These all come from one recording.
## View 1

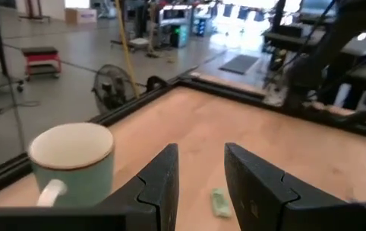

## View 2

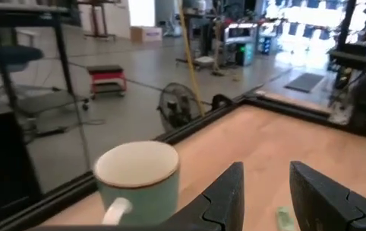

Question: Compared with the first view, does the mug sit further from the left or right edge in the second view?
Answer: left

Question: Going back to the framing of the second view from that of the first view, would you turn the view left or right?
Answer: left

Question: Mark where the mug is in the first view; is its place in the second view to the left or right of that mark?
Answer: right

